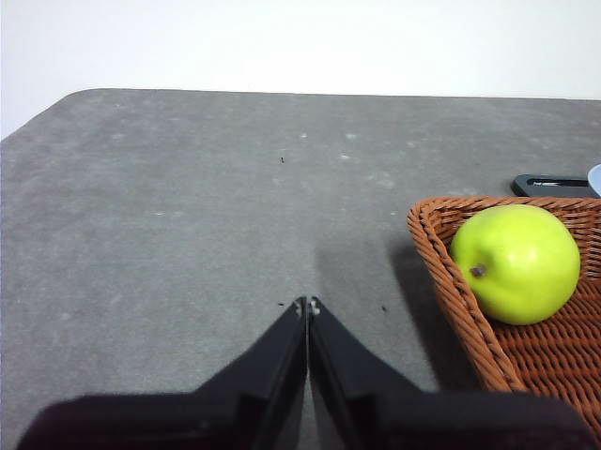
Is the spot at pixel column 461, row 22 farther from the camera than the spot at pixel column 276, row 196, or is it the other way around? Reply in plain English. As for the spot at pixel column 461, row 22 and the spot at pixel column 276, row 196, the farther away is the spot at pixel column 461, row 22.
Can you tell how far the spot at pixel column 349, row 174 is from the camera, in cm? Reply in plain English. By my estimate, the spot at pixel column 349, row 174 is 48.7 centimetres from the camera.
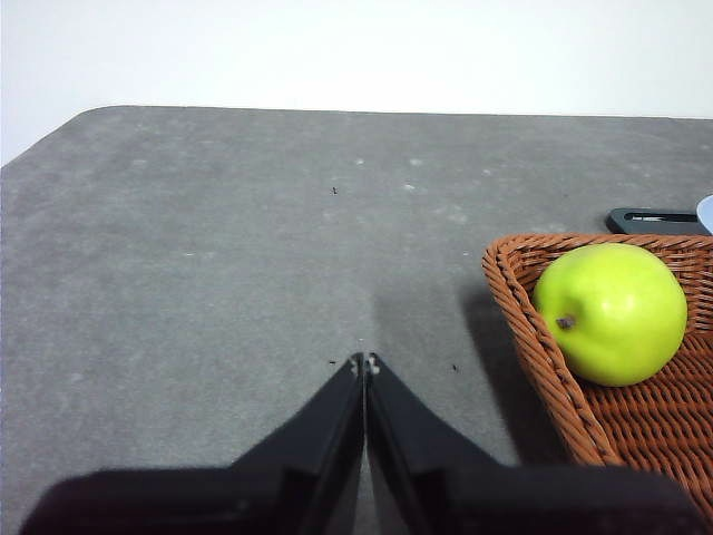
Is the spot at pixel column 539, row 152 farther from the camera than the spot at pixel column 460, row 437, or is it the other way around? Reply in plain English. As for the spot at pixel column 539, row 152 and the spot at pixel column 460, row 437, the farther away is the spot at pixel column 539, row 152.
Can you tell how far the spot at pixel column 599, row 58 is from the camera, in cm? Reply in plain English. By my estimate, the spot at pixel column 599, row 58 is 73.9 centimetres from the camera.
